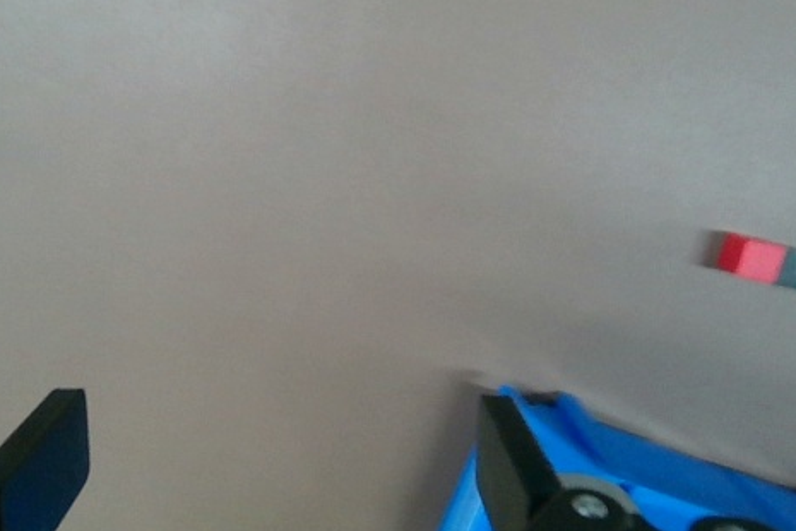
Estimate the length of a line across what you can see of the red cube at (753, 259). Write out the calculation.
Actual size ≈ 5.6 cm
Edge pixels: (721, 251), (781, 266)
Size in pixels = √((781 - 721)² + (266 - 251)²) = 62 px
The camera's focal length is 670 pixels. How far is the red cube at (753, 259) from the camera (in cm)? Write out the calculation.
Distance = focal length · actual size / size in pixels = 670 · 5.6 / 62 = 60.5 cm
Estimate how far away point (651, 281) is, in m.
0.622
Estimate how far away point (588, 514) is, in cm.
10.2
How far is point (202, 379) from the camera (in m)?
0.666
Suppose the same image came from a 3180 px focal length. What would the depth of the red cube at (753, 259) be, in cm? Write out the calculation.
Distance = focal length · actual size / size in pixels = 3180 · 5.6 / 62 = 287.2 cm
